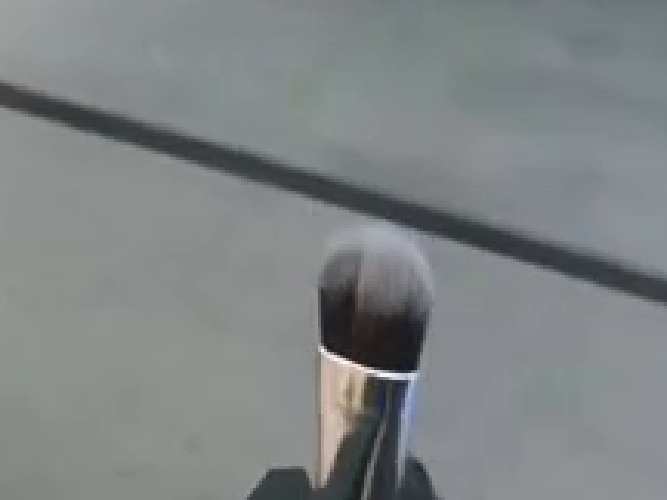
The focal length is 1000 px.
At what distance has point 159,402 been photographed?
1392 mm

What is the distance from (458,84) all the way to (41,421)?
1270mm

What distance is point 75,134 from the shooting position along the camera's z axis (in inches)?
72.05

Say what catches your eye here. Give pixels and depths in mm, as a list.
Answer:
- thin dark brush (353, 427): 91 mm
- silver ferrule (350, 489): 89 mm

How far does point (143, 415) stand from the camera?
4.482 ft

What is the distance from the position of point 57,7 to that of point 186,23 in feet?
0.92

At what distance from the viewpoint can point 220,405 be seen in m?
1.41

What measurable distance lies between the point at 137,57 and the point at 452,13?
81.6 centimetres

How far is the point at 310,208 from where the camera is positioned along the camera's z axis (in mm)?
1800

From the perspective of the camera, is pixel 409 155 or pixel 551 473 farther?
pixel 409 155

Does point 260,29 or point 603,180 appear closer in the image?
point 603,180

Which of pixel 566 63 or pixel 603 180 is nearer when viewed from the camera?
pixel 603 180

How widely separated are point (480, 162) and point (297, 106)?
0.38 metres

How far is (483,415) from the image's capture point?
149.8cm

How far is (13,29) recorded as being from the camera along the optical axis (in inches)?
80.94

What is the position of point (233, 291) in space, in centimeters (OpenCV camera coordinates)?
(-16.3, 6.8, 159.7)

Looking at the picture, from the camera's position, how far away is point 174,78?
203.1 centimetres

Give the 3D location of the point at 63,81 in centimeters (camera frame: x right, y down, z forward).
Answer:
(-53.1, -32.8, 195.4)
